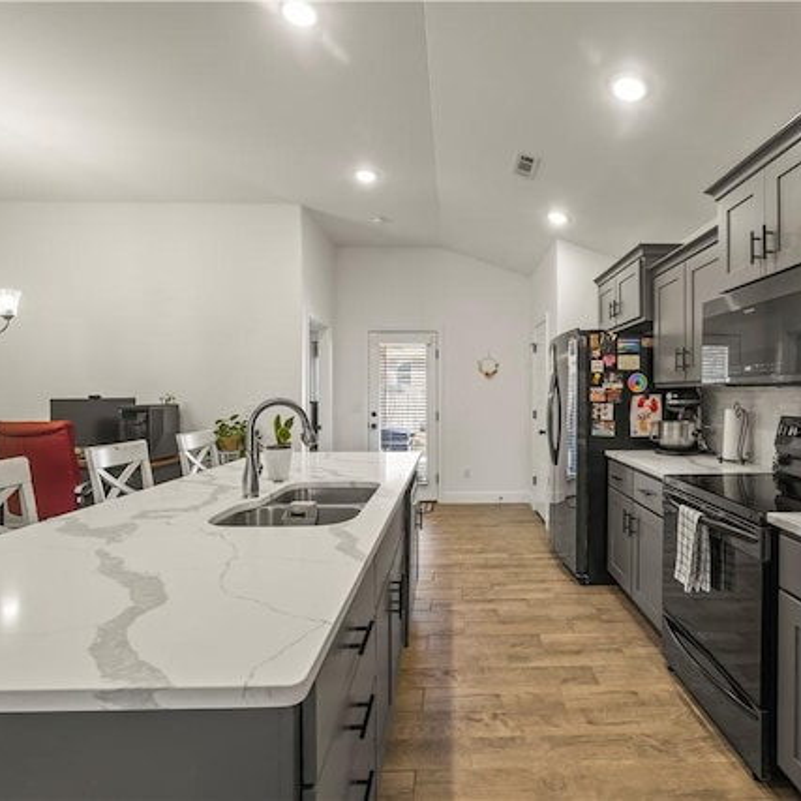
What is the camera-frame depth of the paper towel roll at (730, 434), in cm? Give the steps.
Opposite edges: (732, 406), (730, 462)
True span parallel to the image plane ~ 30.8 cm
Span in pixels = sqrt((732 - 730)**2 + (462 - 406)**2) = 56 px
Focal length ~ 560 px
Depth = focal length * true span / span in pixels = 560 * 30.8 / 56 = 308.0 cm
